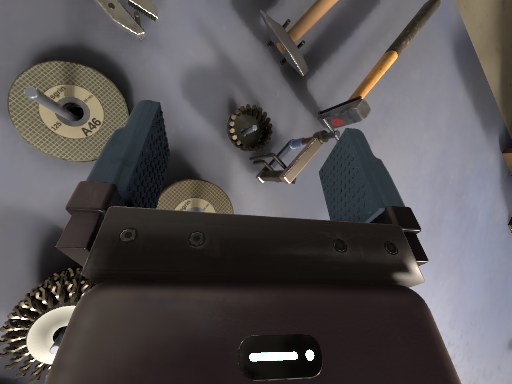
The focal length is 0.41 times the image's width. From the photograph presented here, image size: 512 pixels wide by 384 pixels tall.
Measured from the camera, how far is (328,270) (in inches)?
2.51

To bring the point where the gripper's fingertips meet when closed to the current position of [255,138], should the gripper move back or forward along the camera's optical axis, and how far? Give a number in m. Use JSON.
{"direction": "forward", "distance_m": 0.241}

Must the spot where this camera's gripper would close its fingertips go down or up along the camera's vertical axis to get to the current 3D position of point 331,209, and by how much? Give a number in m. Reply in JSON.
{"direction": "down", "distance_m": 0.038}

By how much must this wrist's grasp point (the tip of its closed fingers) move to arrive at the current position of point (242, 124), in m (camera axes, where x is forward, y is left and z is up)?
(0.231, 0.020, 0.080)

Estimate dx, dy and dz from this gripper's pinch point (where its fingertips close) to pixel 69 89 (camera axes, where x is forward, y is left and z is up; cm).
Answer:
(14.0, 22.3, 9.5)

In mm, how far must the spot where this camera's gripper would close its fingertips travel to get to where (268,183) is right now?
286

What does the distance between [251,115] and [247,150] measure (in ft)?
0.220

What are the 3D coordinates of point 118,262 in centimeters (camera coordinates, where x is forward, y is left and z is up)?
(5.5, 3.4, -1.7)

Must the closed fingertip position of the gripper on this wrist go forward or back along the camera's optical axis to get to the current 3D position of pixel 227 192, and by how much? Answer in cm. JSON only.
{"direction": "forward", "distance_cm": 25.7}

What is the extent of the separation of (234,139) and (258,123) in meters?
0.062

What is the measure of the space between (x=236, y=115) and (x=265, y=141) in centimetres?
6.3

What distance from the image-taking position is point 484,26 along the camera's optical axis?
67.2 centimetres

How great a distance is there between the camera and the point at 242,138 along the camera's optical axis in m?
0.361

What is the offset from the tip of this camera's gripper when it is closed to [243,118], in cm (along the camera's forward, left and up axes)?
(23.0, 1.8, 9.0)

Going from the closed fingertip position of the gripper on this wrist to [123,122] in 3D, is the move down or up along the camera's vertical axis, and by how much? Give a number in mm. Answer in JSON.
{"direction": "up", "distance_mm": 63}

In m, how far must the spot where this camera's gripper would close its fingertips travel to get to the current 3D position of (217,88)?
0.283

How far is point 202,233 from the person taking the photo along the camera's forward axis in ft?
0.209

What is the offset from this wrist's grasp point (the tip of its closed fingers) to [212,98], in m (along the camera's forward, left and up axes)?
(0.236, 0.069, 0.124)

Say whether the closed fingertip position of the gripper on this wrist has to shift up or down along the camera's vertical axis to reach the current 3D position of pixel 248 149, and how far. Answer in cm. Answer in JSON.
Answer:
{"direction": "up", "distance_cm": 3.5}

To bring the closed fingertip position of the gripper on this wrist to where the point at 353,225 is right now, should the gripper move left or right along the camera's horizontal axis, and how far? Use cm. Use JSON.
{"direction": "right", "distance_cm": 3.4}
